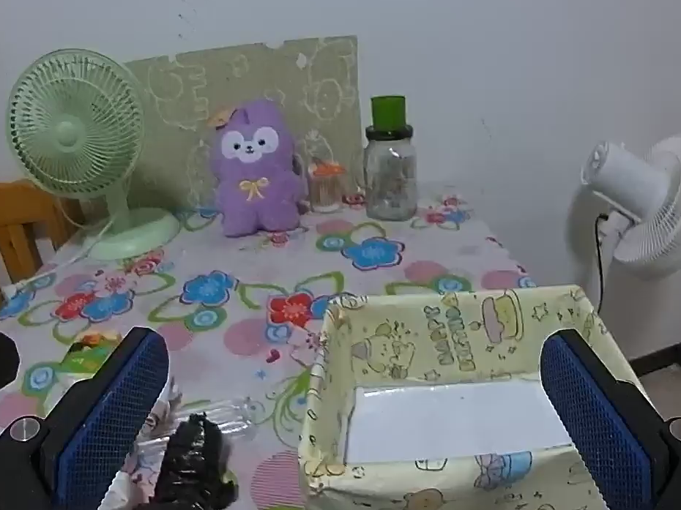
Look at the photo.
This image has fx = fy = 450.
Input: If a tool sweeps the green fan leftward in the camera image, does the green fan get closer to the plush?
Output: No
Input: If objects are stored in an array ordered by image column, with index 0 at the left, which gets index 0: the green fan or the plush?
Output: The green fan
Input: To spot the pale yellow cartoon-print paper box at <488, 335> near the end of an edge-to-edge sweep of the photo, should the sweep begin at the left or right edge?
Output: Left
